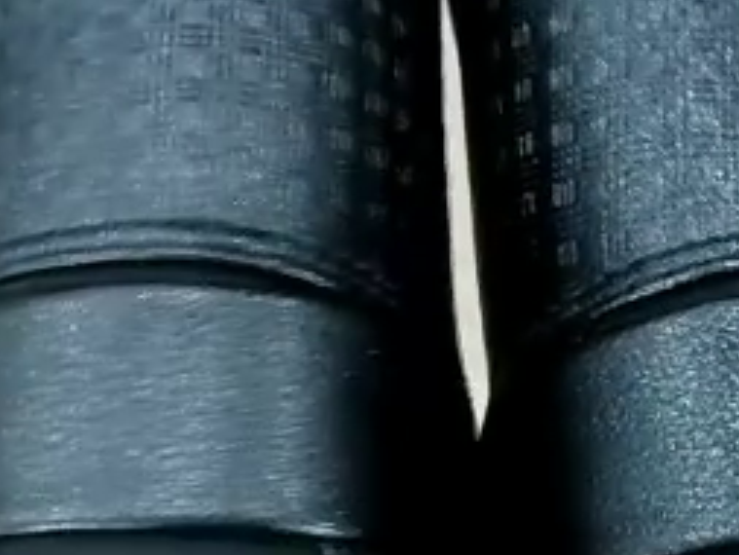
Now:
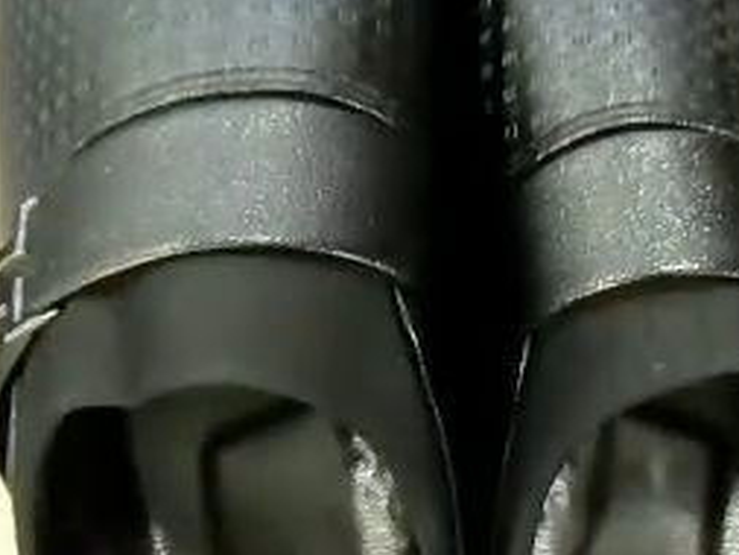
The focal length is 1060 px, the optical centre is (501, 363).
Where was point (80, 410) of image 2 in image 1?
moved
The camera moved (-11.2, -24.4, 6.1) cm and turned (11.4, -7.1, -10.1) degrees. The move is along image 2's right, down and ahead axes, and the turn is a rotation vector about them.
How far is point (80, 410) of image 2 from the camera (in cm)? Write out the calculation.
In image 1: it moved, so can't triangulate
Estimated depth ≈ 12.3 cm
